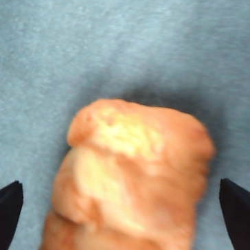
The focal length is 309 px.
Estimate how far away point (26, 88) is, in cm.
15.5
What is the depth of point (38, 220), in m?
0.148
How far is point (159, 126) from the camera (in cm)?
11.0
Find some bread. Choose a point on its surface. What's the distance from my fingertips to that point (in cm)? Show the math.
Where the fingertips would meet: at (123, 190), depth ≈ 12.3 cm
Bread: at (129, 192), depth ≈ 10.3 cm
Forward = object depth - fingertip depth = 10.3 - 12.3 = -2.0 cm
Right of the fingertips ≈ 0.2 cm
Down from the fingertips ≈ -0.4 cm
Distance = √(forward² + right² + down²) = √((-2.0)² + 0.2² + (-0.4)²) = 2.0 cm
